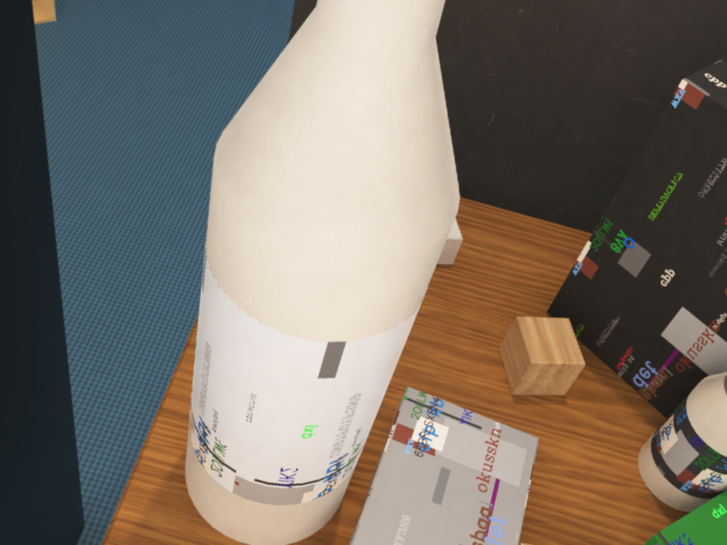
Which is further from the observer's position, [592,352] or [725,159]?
[592,352]

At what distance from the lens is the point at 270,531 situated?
1.134 ft

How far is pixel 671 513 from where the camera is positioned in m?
0.411

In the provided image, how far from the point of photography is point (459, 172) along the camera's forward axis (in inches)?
24.73

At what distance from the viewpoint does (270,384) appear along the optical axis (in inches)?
10.53

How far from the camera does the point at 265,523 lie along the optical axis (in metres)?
0.340

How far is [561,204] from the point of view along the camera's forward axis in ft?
2.077

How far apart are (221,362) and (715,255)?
0.248 m

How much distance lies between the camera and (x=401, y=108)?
0.681 feet

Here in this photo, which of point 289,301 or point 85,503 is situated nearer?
point 289,301

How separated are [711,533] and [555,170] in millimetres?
311

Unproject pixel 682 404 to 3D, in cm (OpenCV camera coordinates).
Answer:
(15.7, 6.5, 39.8)

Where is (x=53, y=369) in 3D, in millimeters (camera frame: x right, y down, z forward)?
(-286, 89, 747)

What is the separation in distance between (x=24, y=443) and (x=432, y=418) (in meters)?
0.477

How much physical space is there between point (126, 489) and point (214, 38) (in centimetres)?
163.2

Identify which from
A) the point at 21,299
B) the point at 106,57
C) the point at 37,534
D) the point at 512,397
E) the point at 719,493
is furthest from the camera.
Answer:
the point at 106,57

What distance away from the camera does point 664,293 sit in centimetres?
41.9
